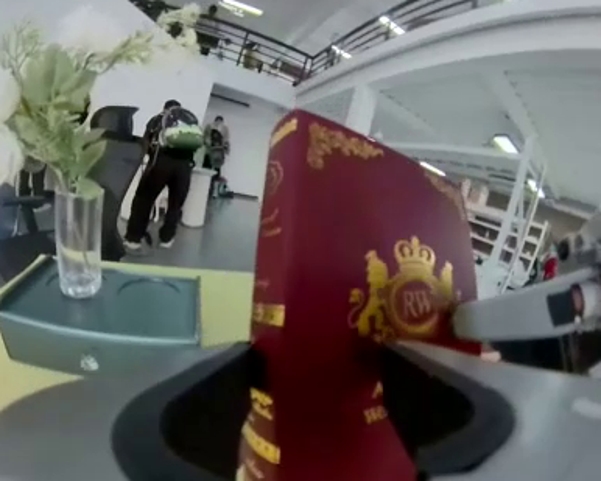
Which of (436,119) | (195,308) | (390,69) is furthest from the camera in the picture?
(436,119)

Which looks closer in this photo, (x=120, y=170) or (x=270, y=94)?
(x=120, y=170)

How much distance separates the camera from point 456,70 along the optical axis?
157.3 cm

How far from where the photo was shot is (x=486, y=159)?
1484 millimetres

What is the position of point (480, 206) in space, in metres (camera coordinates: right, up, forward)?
(1.299, 0.236, 1.425)

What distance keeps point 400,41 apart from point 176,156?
252.2 centimetres

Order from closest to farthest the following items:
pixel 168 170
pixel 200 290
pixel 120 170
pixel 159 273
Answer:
pixel 200 290
pixel 159 273
pixel 120 170
pixel 168 170

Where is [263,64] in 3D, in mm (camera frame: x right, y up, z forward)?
(-833, 3824, 4323)

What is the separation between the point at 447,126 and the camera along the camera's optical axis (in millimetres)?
3492

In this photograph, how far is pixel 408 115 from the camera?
345.1 cm

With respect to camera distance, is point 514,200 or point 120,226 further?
point 120,226

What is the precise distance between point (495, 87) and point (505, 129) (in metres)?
1.537

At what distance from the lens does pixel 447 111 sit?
9.620 ft

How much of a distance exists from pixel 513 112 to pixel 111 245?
3.752 m

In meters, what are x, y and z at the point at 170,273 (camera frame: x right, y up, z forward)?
(-0.283, -0.073, 0.477)

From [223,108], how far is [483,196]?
526.8 cm

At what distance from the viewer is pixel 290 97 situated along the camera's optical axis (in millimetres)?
4373

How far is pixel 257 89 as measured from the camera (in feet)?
13.271

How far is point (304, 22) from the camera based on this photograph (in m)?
4.916

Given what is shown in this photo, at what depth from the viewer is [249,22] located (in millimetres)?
5388

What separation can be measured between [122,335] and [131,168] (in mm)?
1017

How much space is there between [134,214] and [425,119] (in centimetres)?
453.4

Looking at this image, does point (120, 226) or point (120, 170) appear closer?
point (120, 170)
